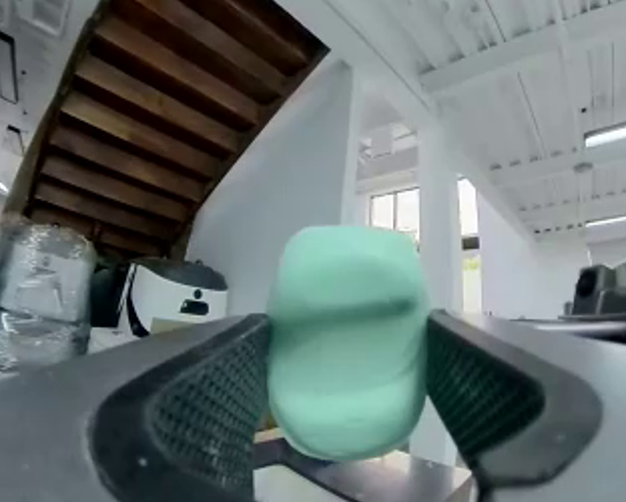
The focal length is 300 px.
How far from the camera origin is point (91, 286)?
4.791 ft

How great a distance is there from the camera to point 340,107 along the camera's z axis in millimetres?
1668

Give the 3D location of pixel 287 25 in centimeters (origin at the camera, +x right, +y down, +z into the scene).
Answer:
(-18.1, -135.7, 152.8)

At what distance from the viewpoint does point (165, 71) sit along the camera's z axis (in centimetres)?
150.3

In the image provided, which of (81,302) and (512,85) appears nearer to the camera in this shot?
(81,302)

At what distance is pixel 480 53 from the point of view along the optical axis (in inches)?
60.81

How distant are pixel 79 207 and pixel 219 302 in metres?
1.41

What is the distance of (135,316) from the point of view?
1.54 meters

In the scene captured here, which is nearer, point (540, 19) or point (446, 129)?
point (540, 19)

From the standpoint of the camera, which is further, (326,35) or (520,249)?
(520,249)

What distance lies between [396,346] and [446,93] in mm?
2226

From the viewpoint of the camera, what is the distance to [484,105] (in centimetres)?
208.1

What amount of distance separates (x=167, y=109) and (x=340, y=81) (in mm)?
1142

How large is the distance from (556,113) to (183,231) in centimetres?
340.2

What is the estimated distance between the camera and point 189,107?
5.989 feet

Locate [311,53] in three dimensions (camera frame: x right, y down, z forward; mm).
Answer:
(-25, -1252, 1679)

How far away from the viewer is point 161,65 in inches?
58.31

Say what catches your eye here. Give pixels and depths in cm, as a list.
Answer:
- soap (344, 338): 9.9 cm
